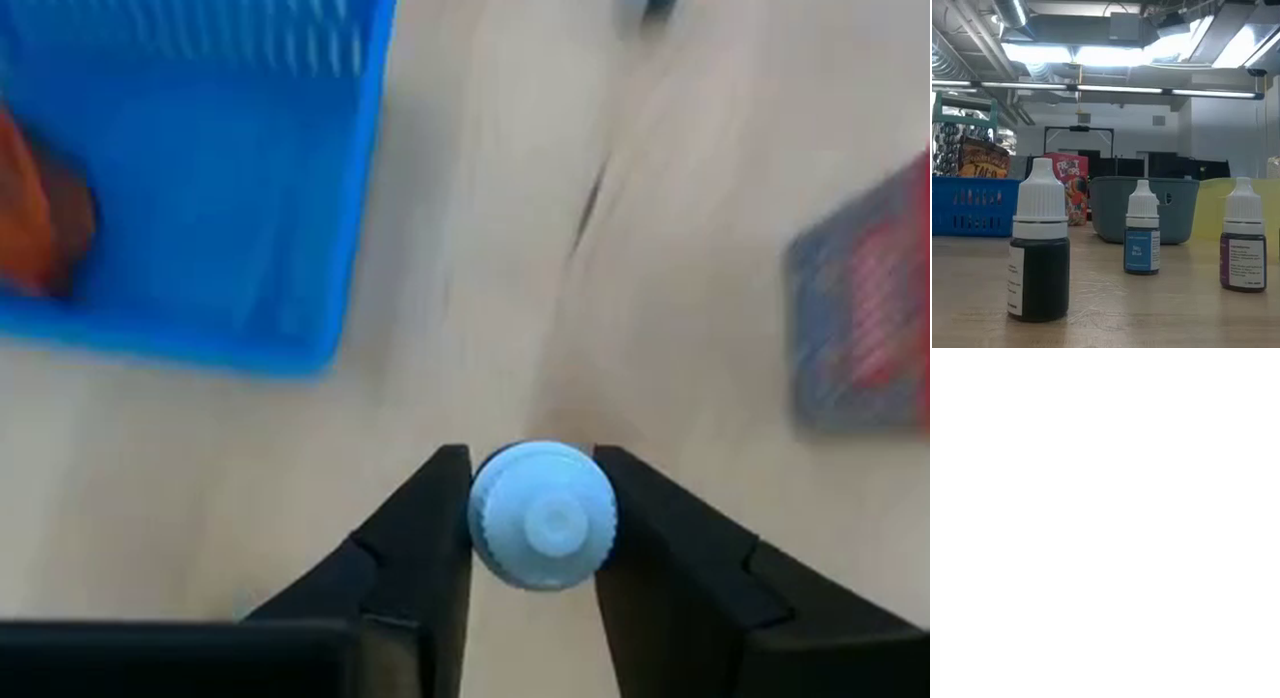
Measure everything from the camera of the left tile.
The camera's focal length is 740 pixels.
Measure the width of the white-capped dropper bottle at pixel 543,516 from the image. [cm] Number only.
1.7
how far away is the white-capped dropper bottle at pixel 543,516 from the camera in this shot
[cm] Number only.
8.0
